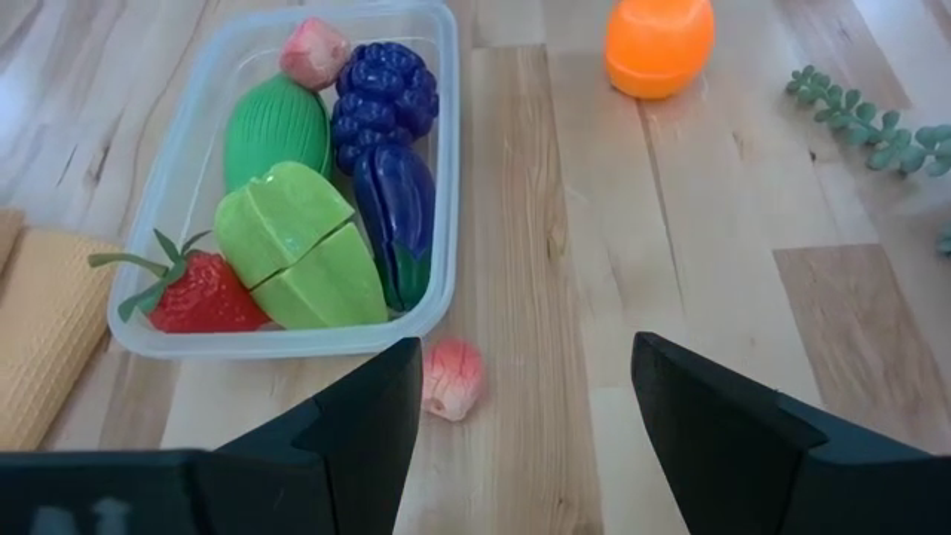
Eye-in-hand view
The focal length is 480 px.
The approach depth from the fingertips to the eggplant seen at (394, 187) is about 10 centimeters.
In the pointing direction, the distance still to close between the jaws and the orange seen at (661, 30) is 15 centimeters.
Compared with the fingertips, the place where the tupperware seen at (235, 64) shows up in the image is higher.
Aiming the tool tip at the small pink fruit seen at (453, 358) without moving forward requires 2 centimeters left and 4 centimeters down.
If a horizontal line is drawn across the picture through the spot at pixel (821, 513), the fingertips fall above it.
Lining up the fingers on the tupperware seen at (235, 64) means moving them 13 centimeters left and 7 centimeters up.
